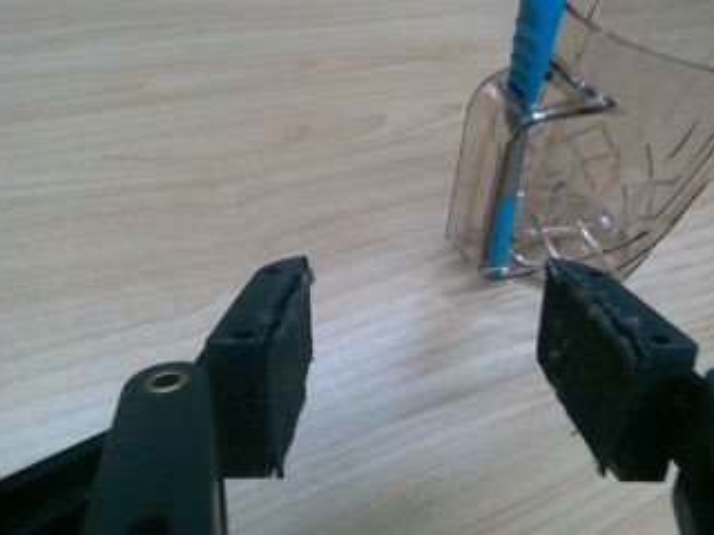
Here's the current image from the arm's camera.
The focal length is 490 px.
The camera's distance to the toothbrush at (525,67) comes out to 12 cm.
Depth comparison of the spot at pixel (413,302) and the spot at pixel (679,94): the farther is the spot at pixel (413,302).
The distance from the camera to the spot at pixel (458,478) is 15 cm.
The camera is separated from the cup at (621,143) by 14 cm.
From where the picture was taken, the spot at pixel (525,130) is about 13 cm away.
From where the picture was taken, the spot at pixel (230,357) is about 7 cm away.
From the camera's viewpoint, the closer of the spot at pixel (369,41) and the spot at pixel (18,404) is the spot at pixel (18,404).
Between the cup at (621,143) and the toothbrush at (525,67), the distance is 4 cm.
